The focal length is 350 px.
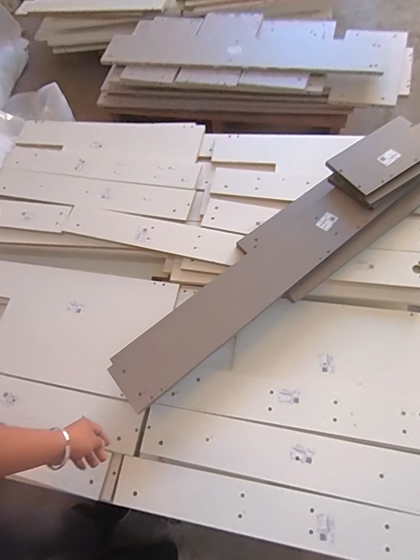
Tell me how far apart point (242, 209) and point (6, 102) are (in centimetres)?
165.3

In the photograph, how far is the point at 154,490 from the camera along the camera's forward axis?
2.886 ft

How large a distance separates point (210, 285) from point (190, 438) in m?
0.423

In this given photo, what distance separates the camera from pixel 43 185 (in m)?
1.318

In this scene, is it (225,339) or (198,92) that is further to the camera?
(198,92)

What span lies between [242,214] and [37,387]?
0.837 meters

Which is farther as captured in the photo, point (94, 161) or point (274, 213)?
point (94, 161)

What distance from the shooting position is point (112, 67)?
170.0cm

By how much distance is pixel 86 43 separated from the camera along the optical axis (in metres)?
2.028

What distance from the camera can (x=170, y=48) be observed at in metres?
1.755

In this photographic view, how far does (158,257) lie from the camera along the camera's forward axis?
1192 mm

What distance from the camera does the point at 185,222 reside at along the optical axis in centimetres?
119.6

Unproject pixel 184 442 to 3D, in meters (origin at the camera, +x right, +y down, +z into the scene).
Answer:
(-0.068, 0.439, 0.922)

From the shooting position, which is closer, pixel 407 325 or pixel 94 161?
pixel 407 325

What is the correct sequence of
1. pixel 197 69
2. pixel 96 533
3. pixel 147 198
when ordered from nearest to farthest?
pixel 96 533
pixel 147 198
pixel 197 69

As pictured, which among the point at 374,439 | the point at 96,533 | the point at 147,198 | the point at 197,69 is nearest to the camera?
the point at 374,439

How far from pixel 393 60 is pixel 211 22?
33.22 inches

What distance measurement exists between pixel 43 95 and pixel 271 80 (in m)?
1.174

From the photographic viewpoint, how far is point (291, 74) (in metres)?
1.503

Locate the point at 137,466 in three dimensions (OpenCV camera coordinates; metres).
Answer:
(-0.193, 0.497, 0.905)

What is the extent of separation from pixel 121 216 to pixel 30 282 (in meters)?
0.386

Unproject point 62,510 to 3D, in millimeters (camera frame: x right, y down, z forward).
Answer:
(-435, 682, 992)

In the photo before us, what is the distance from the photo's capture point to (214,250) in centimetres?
113.2
